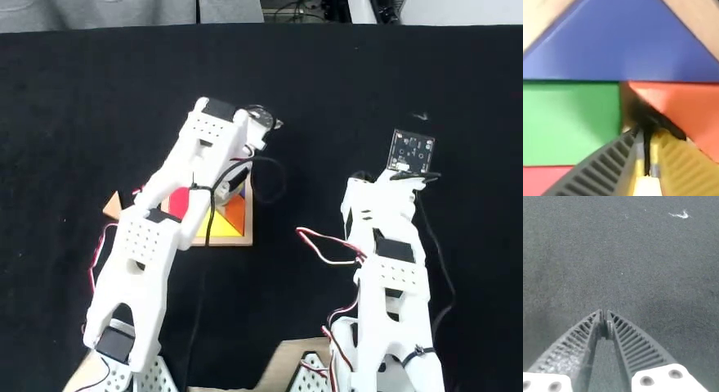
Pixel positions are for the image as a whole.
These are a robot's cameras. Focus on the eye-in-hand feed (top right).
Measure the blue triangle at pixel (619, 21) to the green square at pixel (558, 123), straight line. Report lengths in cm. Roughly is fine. 4 cm
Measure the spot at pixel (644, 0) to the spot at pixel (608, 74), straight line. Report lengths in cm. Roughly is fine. 3 cm
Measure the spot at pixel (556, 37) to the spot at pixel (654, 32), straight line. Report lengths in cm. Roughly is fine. 3 cm
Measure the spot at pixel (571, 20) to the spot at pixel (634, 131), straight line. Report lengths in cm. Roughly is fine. 4 cm
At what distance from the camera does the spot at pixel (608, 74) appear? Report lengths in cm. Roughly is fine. 10 cm
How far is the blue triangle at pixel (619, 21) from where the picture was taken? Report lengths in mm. 88 mm
